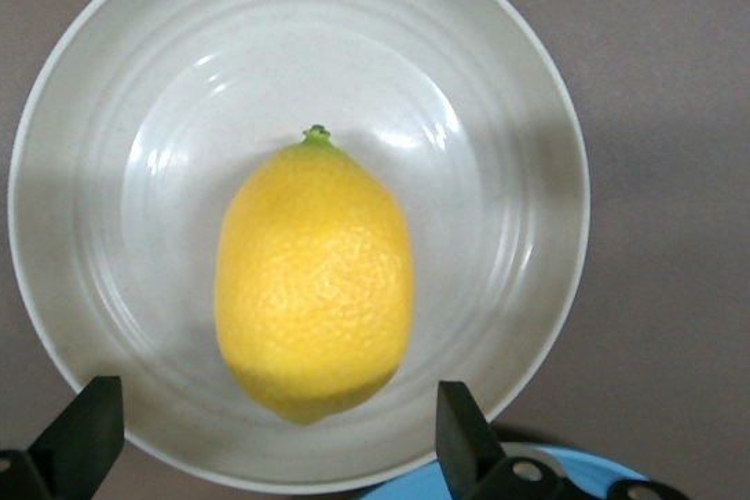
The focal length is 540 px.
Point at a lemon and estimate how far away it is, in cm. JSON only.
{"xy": [313, 280], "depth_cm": 14.3}
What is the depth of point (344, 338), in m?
0.145
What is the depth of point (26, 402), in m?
0.207
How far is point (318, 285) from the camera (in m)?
0.143
